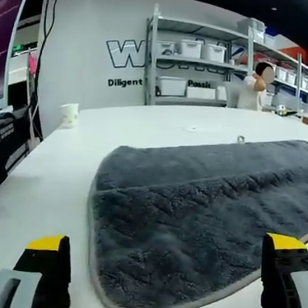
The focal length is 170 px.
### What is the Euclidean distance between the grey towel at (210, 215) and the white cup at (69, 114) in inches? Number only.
22.5

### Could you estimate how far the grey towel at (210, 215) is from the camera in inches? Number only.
7.3

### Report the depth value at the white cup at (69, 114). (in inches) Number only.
22.3

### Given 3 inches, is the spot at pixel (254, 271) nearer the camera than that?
no

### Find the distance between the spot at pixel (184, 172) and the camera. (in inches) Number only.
11.0

